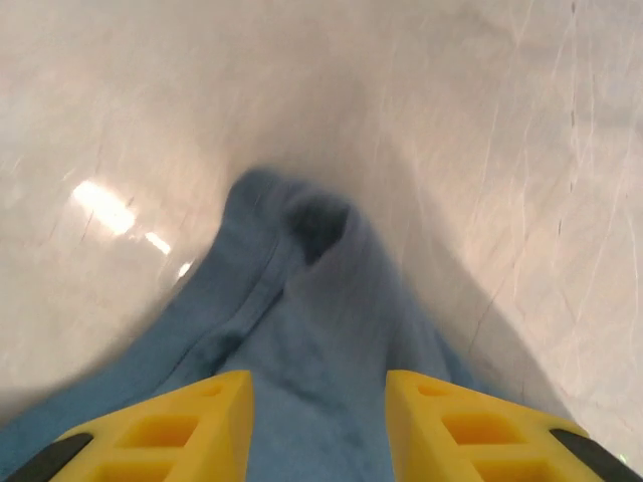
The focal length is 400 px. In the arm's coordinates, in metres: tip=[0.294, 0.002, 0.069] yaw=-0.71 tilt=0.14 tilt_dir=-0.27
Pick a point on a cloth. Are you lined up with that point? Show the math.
Cloth: at (297, 300)
Going straight down, the gripper lands at: (299, 290)
Error right in the image ≈ 0.000 m
Error up in the image ≈ -0.004 m
Image right, in the arm's axes = (cos(yaw), sin(yaw)) = (cos(-0.71), sin(-0.71)) = (0.758, -0.652)
Image up, in the arm's axes = (-sin(yaw), cos(yaw)) = (0.652, 0.758)
Move = error right · image right + error up · image up = 0.000 · (0.758, -0.652) + (-0.004) · (0.652, 0.758) = (-0.003, -0.003) m
Target = tip + move = (0.294, 0.002) + (-0.003, -0.003) = (0.291, -0.001) m
Length of the move = √((-0.003)² + (-0.003)²) = 0.004 m
Lined up (within 0.02 m)? 0.004 < 0.02, so yes
